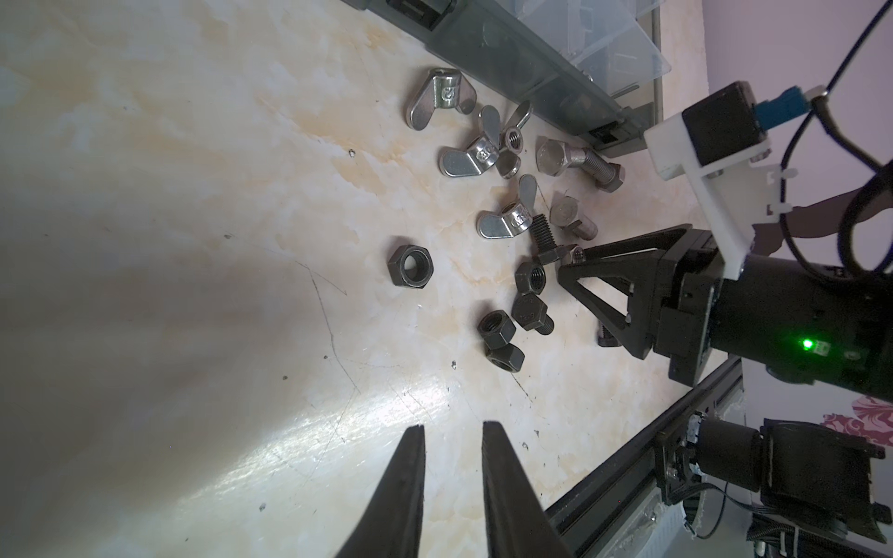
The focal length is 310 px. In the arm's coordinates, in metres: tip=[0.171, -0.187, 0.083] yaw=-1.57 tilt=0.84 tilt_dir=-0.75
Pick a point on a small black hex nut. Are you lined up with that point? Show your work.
Small black hex nut: at (414, 277)
Where the gripper would land if lowered vertically: (360, 394)
Error right in the picture ~ 0.024 m
Error up in the picture ~ 0.054 m
Picture right, in the arm's axes = (cos(yaw), sin(yaw)) = (cos(-1.57), sin(-1.57)) = (0.001, -1.000)
Picture up, in the arm's axes = (-sin(yaw), cos(yaw)) = (1.000, 0.001)
Move = error right * picture right + error up * picture up = 0.024 * (0.001, -1.000) + 0.054 * (1.000, 0.001) = (0.054, -0.024) m
New position = tip + move = (0.171, -0.187) + (0.054, -0.024) = (0.225, -0.211) m
Distance to move = sqrt(0.054**2 + (-0.024)**2) = 0.059 m
Lined up (within 0.02 m)? 0.059 >= 0.02, so no
